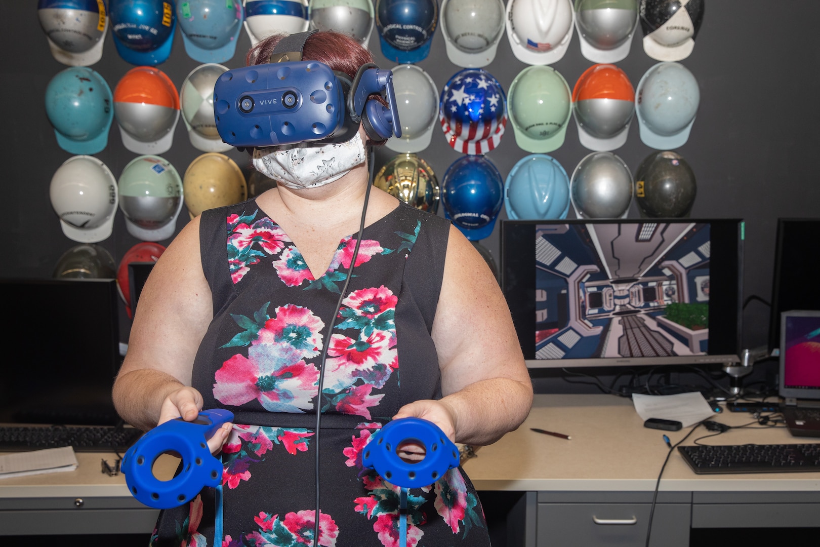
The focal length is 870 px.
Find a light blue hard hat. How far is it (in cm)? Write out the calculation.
Position in the image: (79, 110)
Opposite edges: (73, 66), (87, 153)
Span in pixels = sqrt((87 - 73)^2 + (153 - 66)^2) = 88 px
True span ≈ 23.5 cm
Distance from the camera = focal length * true span / span in pixels = 870 * 23.5 / 88 = 232.3 cm
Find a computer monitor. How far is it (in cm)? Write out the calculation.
Position in the image: (624, 291)
Opposite edges: (502, 286), (740, 295)
Span in pixels = sqrt((740 - 502)^2 + (295 - 286)^2) = 238 px
True span ≈ 60.4 cm
Distance from the camera = focal length * true span / span in pixels = 870 * 60.4 / 238 = 220.8 cm
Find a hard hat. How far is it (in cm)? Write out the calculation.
Position in the image: (539, 108)
Opposite edges: (539, 66), (539, 152)
Span in pixels = 152 - 66 = 86 px
True span ≈ 22.9 cm
Distance from the camera = focal length * true span / span in pixels = 870 * 22.9 / 86 = 231.7 cm
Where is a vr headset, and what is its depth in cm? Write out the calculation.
Position in the image: (301, 101)
Opposite edges: (213, 101), (395, 101)
Span in pixels = 395 - 213 = 182 px
True span ≈ 28.2 cm
Distance from the camera = focal length * true span / span in pixels = 870 * 28.2 / 182 = 134.8 cm
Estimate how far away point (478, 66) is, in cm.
237.4
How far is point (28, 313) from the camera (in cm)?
212.2
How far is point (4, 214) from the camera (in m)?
2.420
